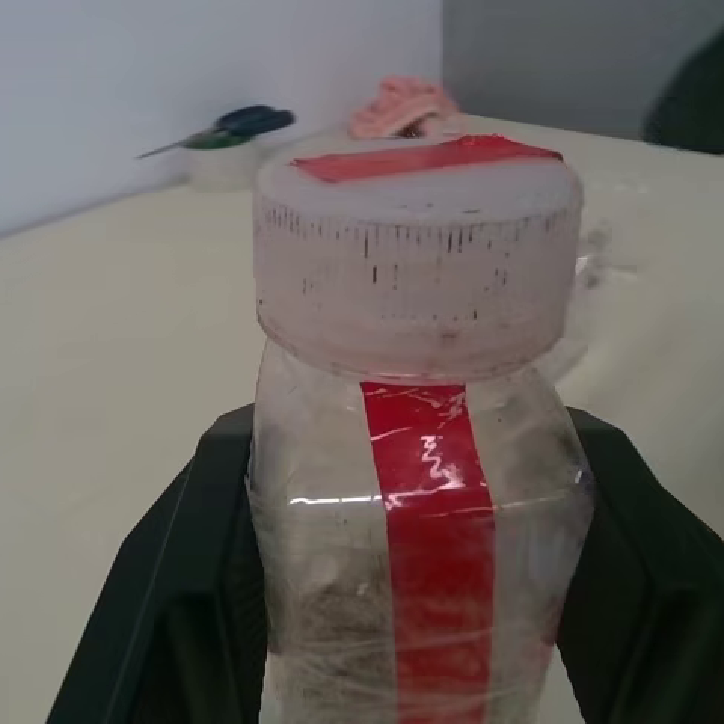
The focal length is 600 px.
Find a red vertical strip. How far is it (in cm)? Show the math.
Location: (435, 496)
Opposite edges: (389, 556), (493, 545)
Apparent span = sqrt((493 - 389)**2 + (556 - 545)**2) = 105 px
Real span ~ 1.1 cm
Distance from the camera = focal length * real span / apparent span = 600 * 1.1 / 105 = 6.3 cm
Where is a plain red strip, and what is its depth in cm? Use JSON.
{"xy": [472, 150], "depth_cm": 7.1}
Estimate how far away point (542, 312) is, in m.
0.061
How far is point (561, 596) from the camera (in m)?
0.069
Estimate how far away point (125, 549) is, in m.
0.064
